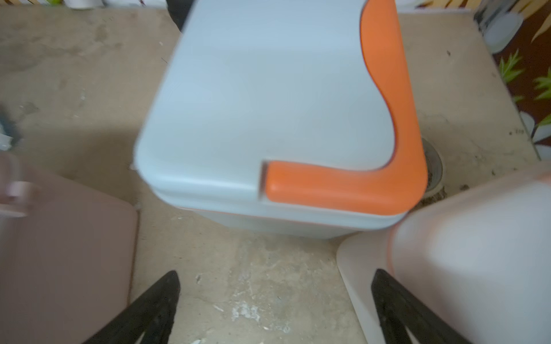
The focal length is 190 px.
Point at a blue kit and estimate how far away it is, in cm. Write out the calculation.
Position in the image: (268, 104)
Edge pixels: (146, 119), (417, 119)
Apparent size = 417 - 146 = 271 px
Actual size ≈ 14.5 cm
Distance from the camera = focal length * actual size / apparent size = 190 * 14.5 / 271 = 10.2 cm
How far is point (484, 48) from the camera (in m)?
0.336
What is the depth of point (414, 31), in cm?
35.5
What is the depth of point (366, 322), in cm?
18.2
